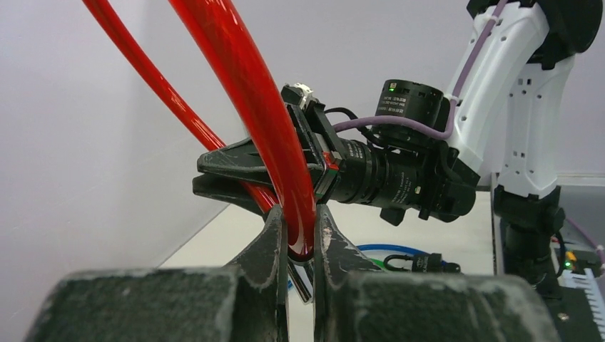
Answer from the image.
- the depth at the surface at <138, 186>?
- Looks like 0.730 m.
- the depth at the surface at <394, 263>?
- Looks like 0.576 m.
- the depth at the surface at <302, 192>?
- Looks like 0.108 m.
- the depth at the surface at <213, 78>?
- Looks like 0.929 m.
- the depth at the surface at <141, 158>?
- Looks like 0.736 m.
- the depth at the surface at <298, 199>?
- Looks like 0.110 m.
